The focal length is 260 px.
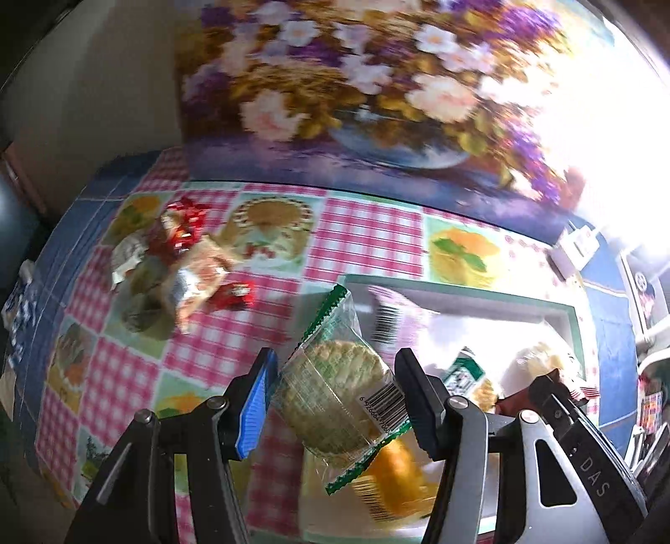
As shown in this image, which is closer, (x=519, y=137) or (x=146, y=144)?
(x=519, y=137)

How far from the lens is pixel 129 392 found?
19.4cm

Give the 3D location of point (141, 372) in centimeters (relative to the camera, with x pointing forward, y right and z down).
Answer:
(20.6, -20.5, 9.0)

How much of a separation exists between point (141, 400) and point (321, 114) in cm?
37.3

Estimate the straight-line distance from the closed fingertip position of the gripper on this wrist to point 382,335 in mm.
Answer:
71

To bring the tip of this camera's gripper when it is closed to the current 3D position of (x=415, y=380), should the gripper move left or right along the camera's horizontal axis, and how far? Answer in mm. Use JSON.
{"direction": "right", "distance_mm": 31}

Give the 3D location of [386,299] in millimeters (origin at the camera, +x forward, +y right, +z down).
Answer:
(210, 43, 10)

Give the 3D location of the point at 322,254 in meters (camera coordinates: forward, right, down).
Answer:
(0.272, -0.012, -0.035)

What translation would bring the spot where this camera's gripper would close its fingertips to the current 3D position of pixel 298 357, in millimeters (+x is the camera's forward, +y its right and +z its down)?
(-25, -15, -5)

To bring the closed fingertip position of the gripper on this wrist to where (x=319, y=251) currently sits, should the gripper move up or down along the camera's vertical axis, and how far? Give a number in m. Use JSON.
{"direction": "up", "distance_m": 0.073}

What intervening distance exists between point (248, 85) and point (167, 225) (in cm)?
19.7

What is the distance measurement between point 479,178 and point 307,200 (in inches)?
8.73

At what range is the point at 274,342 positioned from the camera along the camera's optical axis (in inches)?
8.95

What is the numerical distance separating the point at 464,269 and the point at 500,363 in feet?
0.37

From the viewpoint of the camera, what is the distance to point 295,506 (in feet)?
0.51

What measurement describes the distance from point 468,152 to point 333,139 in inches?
6.40

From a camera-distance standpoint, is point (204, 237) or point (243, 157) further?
point (243, 157)

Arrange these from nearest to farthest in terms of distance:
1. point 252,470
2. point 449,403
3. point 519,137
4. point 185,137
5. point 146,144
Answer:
point 449,403, point 252,470, point 519,137, point 185,137, point 146,144

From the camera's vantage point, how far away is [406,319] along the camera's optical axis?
19.7 cm

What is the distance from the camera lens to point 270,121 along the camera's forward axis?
0.26 m

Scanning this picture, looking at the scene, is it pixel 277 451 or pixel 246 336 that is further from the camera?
pixel 246 336

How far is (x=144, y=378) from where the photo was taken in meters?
0.20

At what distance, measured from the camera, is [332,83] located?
22.0 centimetres

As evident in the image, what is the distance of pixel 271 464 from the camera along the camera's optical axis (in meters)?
0.17

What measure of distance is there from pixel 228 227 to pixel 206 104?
0.18m

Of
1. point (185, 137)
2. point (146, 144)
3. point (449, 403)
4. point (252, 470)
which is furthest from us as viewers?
point (146, 144)

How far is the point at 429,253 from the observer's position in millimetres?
275
